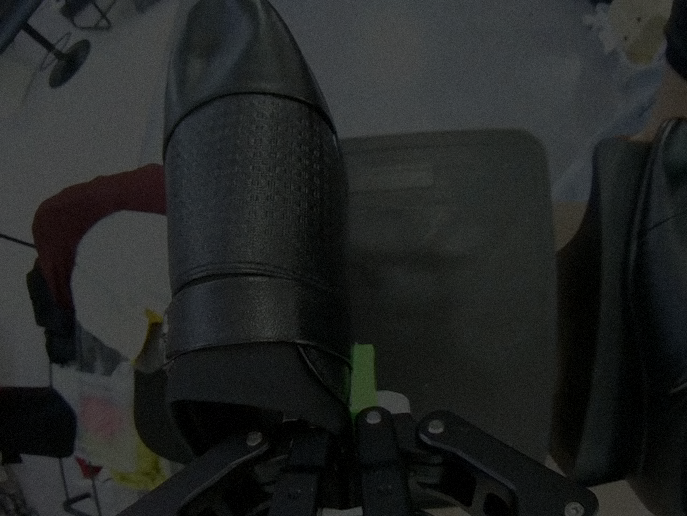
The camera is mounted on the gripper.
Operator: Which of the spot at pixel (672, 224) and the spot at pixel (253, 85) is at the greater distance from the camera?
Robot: the spot at pixel (672, 224)
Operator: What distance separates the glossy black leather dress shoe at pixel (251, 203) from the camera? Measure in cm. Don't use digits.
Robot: eleven centimetres
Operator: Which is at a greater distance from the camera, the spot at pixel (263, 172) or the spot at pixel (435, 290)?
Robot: the spot at pixel (435, 290)
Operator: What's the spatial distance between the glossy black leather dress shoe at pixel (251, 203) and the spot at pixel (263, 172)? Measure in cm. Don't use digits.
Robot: one centimetre
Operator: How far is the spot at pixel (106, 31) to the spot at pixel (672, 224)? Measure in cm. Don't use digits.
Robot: two hundred seventy-two centimetres
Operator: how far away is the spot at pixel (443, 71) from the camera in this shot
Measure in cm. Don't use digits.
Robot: one hundred thirty-three centimetres
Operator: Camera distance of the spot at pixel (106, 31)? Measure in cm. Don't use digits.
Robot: one hundred seventy-seven centimetres
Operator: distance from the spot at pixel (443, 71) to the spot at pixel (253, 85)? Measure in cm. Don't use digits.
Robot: one hundred forty-five centimetres
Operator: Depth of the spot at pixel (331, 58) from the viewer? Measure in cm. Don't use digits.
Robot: one hundred forty-two centimetres
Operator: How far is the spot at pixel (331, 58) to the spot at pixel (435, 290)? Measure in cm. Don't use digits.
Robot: one hundred forty-six centimetres
